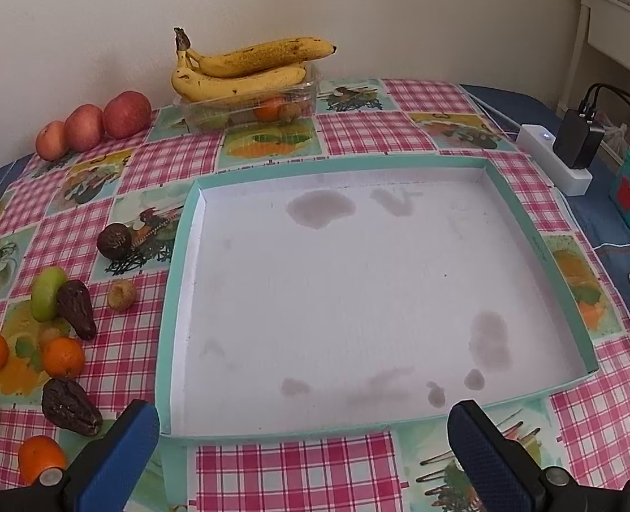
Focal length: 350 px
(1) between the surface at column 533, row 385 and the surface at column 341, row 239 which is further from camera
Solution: surface at column 341, row 239
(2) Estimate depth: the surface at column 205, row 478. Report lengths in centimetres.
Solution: 16.6
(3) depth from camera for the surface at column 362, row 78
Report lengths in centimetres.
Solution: 51.1
